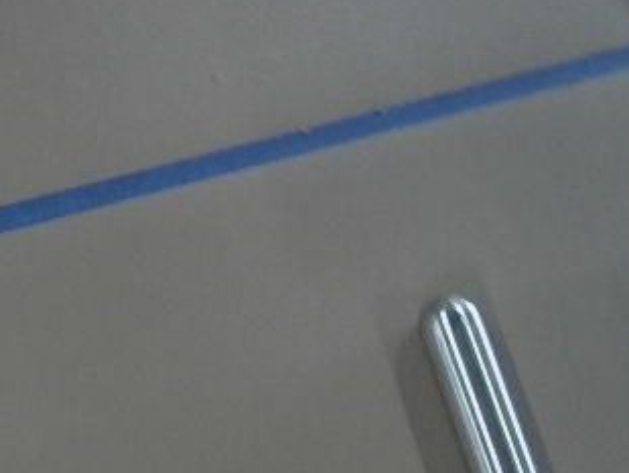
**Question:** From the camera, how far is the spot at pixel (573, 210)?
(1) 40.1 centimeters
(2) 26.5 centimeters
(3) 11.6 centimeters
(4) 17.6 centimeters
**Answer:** 1

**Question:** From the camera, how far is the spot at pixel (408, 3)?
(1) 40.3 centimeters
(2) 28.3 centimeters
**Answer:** 1

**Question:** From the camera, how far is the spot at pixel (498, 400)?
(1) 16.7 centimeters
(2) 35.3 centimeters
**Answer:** 2

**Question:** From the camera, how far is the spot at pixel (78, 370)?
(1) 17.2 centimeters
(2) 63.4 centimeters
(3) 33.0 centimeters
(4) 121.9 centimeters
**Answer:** 3

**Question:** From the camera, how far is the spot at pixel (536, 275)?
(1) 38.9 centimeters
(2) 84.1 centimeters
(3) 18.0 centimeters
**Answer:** 1

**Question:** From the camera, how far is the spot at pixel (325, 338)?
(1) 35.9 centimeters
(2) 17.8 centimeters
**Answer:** 1

